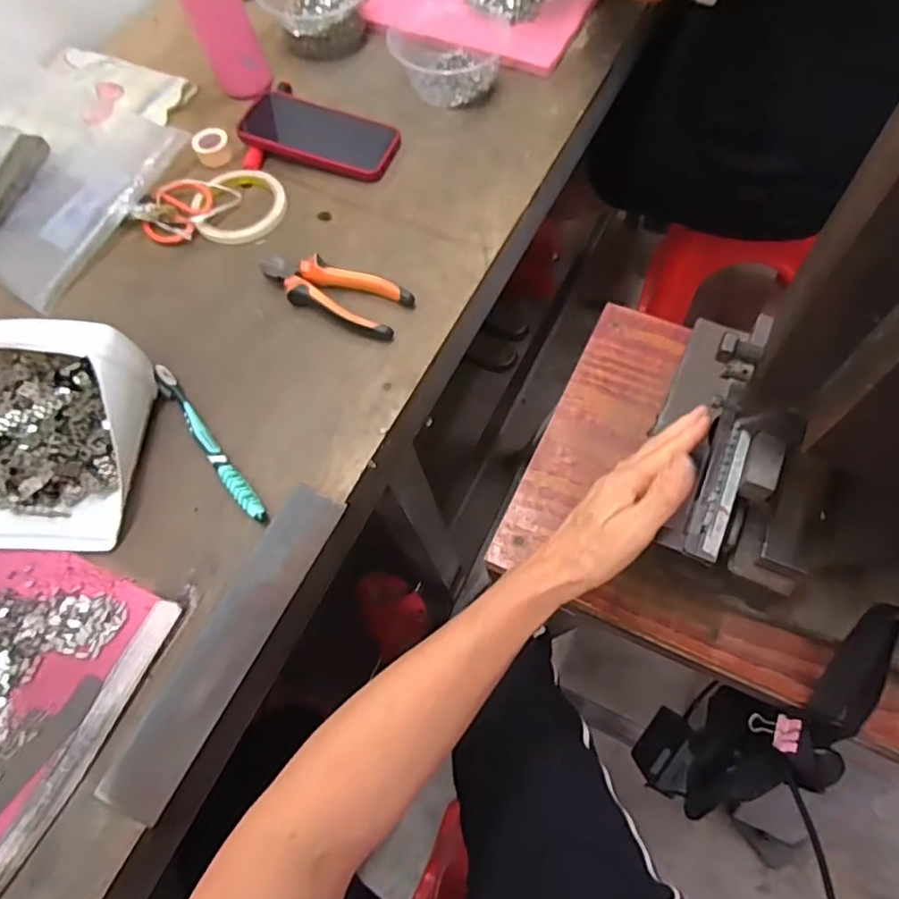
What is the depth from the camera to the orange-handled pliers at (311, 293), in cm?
57.0
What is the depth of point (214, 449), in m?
0.498
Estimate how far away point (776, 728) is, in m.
0.471
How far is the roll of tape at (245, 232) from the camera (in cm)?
62.7
